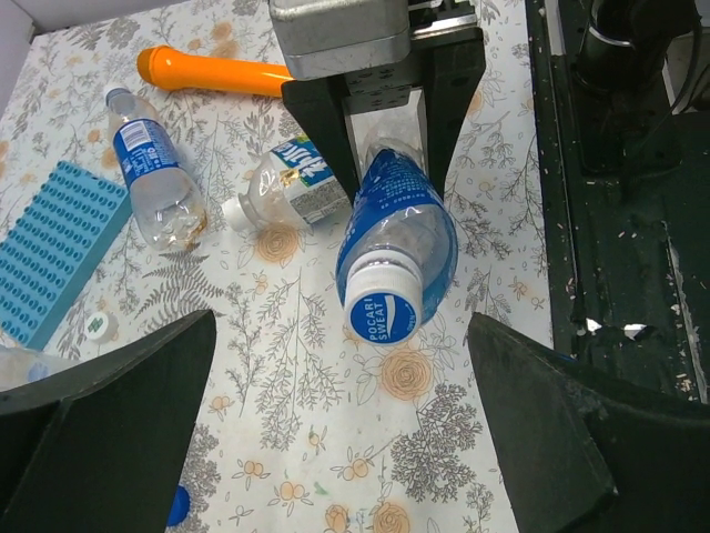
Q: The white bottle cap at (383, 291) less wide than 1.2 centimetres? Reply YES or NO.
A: NO
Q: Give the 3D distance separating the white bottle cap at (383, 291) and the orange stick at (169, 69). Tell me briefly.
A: Best guess: 46 centimetres.
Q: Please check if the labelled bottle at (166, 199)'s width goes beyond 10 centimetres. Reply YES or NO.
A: NO
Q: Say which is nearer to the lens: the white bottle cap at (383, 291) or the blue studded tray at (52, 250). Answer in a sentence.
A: That would be the white bottle cap.
